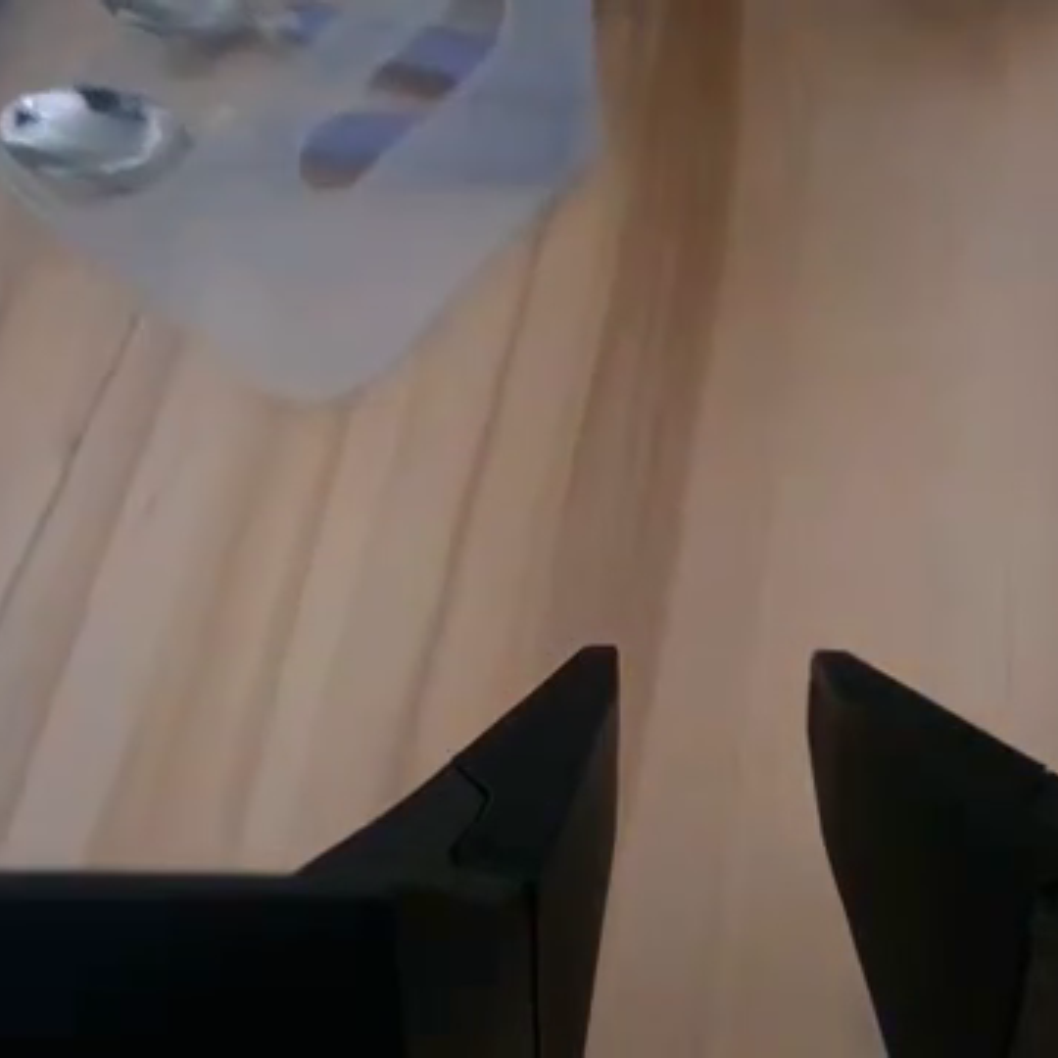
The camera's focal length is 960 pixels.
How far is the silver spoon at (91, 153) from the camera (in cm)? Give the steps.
Physical span ≈ 3.1 cm
Edges: (91, 86), (91, 195)
Apparent span = 195 - 86 = 109 px
Distance = focal length × physical span / apparent span = 960 × 3.1 / 109 = 27.3 cm
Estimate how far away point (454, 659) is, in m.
0.203
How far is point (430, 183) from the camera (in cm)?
25.8
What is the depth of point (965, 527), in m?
0.193
